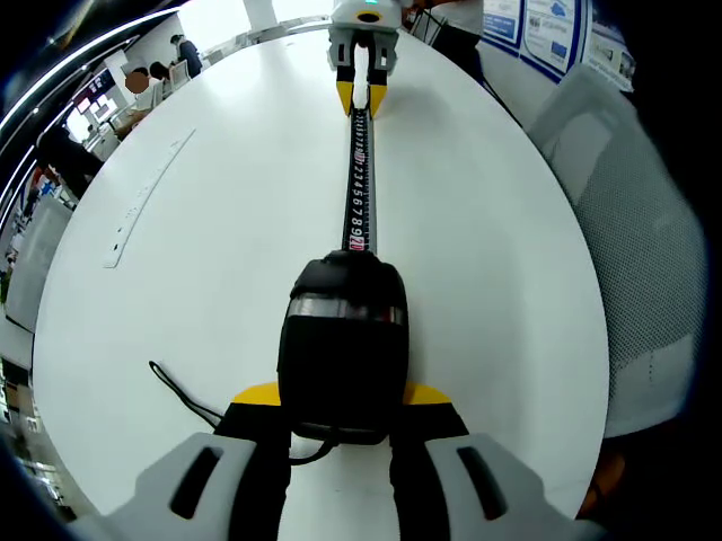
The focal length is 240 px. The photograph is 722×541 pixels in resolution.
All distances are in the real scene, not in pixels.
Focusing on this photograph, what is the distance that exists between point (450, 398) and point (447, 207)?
0.16m

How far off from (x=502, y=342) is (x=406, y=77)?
0.49 metres

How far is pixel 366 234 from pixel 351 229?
1.2 centimetres

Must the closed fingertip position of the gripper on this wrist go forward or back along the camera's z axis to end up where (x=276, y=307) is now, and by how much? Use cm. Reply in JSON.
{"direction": "forward", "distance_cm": 5.5}

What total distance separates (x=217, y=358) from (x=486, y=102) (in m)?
0.54

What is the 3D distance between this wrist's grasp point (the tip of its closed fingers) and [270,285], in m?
0.10

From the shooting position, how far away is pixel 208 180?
0.803 feet

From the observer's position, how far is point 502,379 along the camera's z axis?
0.438ft

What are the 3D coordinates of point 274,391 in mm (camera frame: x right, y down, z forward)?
(-33, 50, 90)

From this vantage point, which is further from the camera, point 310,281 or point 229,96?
point 229,96

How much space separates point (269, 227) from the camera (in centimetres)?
20.1

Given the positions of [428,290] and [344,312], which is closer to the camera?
[344,312]

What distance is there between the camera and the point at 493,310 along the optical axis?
155 mm

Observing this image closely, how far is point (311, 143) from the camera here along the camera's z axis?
0.822ft

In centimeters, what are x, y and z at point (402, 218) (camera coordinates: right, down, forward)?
(4.3, -4.8, 19.4)

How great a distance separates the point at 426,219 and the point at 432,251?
0.106 feet

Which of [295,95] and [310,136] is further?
[295,95]

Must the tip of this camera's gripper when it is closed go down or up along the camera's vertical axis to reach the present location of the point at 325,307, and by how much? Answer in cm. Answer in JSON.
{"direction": "up", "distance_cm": 4.8}

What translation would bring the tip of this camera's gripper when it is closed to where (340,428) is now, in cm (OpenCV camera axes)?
(-0.7, -0.4, -4.4)

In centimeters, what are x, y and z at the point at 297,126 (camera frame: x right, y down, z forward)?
(-7.3, -20.2, 27.4)

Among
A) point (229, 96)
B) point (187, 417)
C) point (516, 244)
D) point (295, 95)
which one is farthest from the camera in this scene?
point (229, 96)

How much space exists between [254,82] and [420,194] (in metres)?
0.56

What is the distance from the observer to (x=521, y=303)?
154mm

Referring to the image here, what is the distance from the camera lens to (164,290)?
0.18 m

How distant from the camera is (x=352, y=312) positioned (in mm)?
73

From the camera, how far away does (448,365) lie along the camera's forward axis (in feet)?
0.47

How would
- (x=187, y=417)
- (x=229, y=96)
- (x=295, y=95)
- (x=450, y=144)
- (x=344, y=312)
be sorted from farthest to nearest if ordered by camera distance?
(x=229, y=96)
(x=295, y=95)
(x=450, y=144)
(x=187, y=417)
(x=344, y=312)
